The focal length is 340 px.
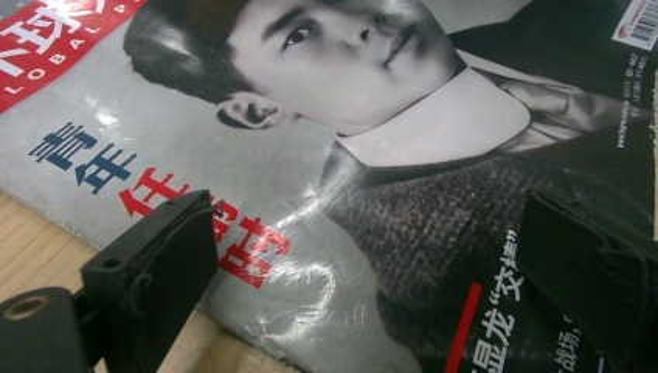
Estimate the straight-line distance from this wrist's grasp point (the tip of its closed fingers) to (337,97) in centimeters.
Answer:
4.0

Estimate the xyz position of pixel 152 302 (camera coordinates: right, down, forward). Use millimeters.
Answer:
(-33, 21, 62)

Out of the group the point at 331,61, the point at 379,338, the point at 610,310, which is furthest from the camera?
the point at 331,61

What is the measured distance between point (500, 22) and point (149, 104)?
0.148m

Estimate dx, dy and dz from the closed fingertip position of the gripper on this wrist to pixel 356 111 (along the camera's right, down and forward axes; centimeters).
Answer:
(-0.1, -3.3, 0.2)

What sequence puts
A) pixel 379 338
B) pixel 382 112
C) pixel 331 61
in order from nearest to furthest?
pixel 379 338, pixel 382 112, pixel 331 61

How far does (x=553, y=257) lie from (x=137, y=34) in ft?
0.566

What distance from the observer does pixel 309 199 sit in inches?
4.11

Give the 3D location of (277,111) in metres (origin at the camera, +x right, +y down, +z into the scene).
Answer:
(-0.020, -0.028, 0.127)

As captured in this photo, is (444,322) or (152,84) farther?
(152,84)

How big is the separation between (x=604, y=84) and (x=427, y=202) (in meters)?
0.097

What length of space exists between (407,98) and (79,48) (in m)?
0.139

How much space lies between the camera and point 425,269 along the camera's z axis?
0.290ft

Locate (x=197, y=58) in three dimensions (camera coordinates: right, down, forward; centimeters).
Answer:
(-5.5, -5.4, 14.0)

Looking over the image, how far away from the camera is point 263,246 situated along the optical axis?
0.103 meters

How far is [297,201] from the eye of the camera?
0.353 ft

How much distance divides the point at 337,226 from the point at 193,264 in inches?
1.49

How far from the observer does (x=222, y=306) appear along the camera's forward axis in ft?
0.310

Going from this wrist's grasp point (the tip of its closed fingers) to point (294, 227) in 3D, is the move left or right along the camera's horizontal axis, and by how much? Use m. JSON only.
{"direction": "left", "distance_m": 0.020}

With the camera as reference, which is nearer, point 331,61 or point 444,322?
point 444,322

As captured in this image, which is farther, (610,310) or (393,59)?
(393,59)

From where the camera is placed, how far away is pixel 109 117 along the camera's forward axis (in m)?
0.127

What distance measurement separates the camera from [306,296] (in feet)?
0.316

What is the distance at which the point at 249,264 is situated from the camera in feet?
0.327

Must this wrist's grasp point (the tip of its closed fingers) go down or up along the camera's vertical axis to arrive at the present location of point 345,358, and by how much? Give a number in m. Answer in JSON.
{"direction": "down", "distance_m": 0.038}

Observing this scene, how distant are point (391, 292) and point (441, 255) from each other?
0.055ft

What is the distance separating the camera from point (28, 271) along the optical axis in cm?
10.1
